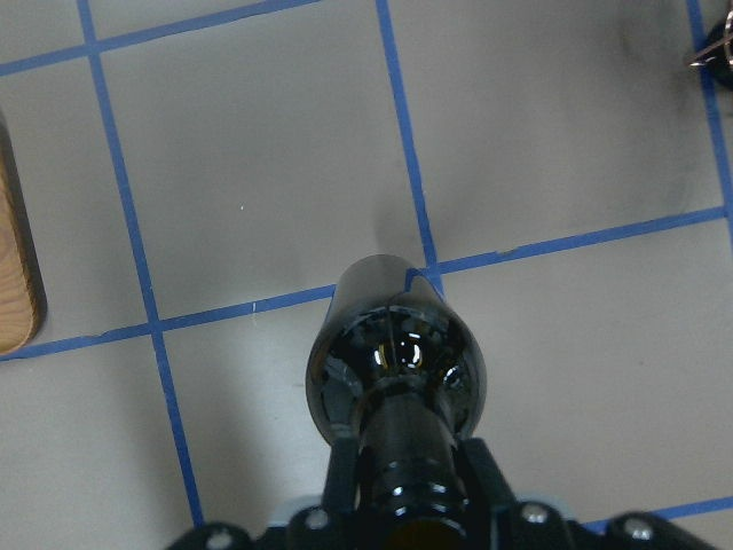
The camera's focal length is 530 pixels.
the spot at pixel (668, 462) camera distance:
0.441 meters
range to the spot at pixel (530, 127):
0.431 meters
the spot at pixel (274, 81) z distance from camera:
0.439 meters
distance camera to the spot at pixel (683, 91):
0.424 meters
range offset the spot at pixel (671, 191) behind the spot at pixel (426, 444):
0.288 meters
